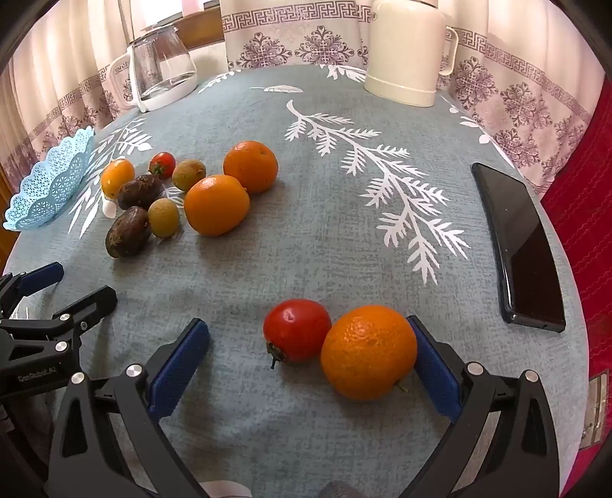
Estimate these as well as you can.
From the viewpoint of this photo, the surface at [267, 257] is 5.2 in away.
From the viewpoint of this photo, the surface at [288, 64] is 18.2 in away.
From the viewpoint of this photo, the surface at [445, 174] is 7.0 in away.
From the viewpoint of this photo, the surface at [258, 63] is 17.7 in away.
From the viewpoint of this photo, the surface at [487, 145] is 8.2 in away.
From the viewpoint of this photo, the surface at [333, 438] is 3.0 in away.
